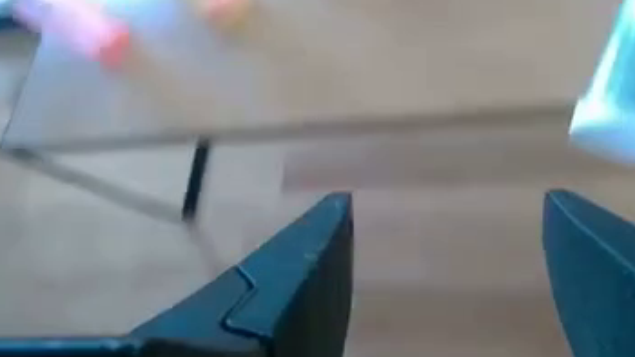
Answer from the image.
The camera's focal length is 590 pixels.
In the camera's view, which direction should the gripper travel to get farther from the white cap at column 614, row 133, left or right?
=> left
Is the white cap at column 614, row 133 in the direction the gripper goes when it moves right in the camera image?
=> yes
